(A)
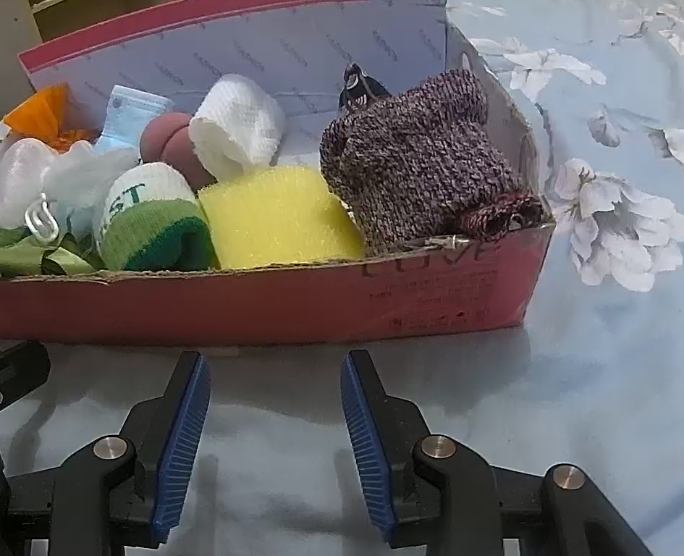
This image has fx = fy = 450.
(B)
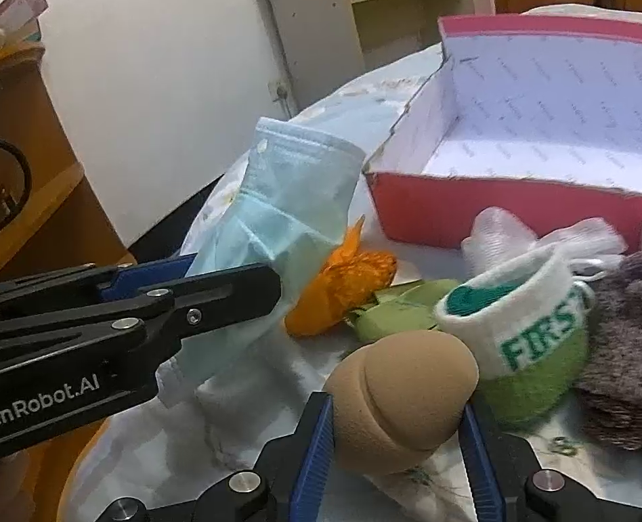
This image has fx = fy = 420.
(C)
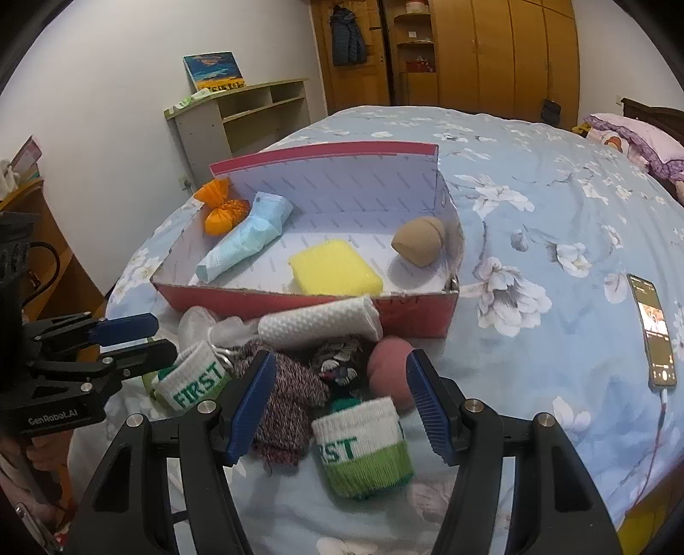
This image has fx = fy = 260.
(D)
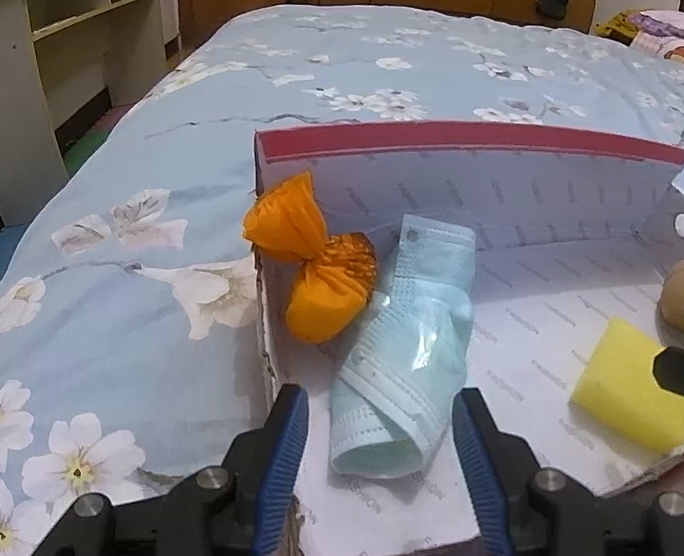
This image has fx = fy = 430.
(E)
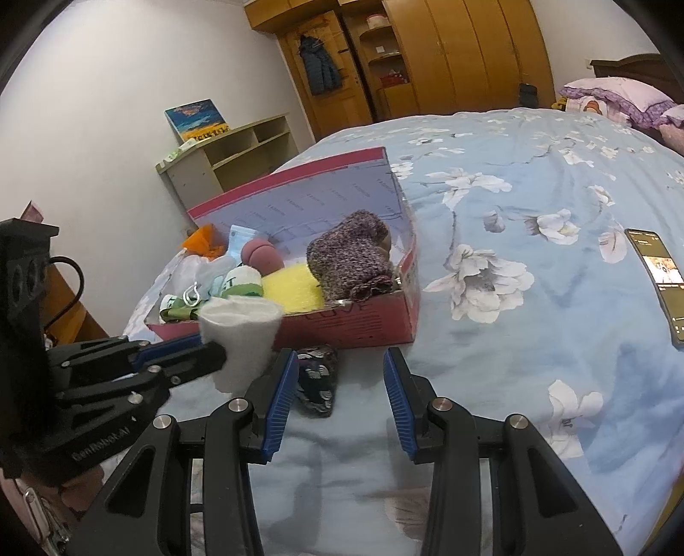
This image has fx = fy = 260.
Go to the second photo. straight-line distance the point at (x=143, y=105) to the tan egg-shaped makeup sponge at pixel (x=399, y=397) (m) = 1.386
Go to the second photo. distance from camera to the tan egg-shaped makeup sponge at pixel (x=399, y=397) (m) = 0.104
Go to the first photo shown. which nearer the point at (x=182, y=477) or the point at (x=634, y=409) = point at (x=182, y=477)
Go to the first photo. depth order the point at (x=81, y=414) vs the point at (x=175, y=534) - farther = point at (x=81, y=414)
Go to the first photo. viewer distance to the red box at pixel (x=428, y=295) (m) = 0.143
